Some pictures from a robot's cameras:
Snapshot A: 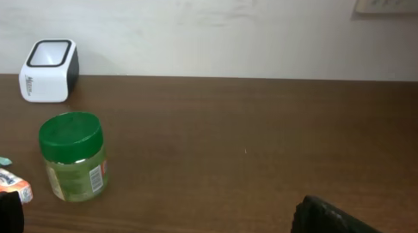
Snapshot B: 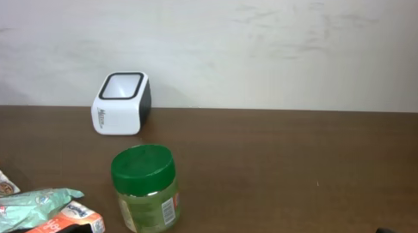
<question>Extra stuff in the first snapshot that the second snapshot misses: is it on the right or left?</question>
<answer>right</answer>
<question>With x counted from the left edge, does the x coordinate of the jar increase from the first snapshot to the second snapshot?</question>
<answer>yes</answer>
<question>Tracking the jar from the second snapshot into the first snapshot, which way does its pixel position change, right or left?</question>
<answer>left</answer>
